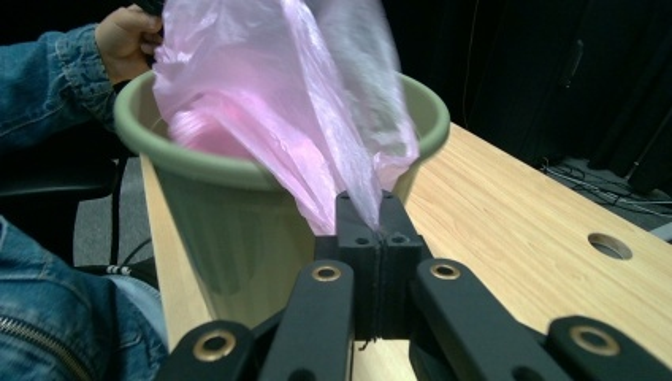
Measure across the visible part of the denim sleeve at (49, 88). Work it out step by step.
Actual span ≈ 10.6 cm
Opposite edges: (39, 39), (59, 130)
Span in pixels = √((59 − 39)² + (130 − 39)²) = 93 px
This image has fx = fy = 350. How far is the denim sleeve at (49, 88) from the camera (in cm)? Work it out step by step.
Depth = focal length × actual span / span in pixels = 350 × 10.6 / 93 = 39.9 cm
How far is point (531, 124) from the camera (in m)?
1.623
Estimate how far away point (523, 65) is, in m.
1.548
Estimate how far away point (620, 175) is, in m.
1.925
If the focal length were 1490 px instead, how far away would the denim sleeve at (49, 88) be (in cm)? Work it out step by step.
Depth = focal length × actual span / span in pixels = 1490 × 10.6 / 93 = 169.8 cm
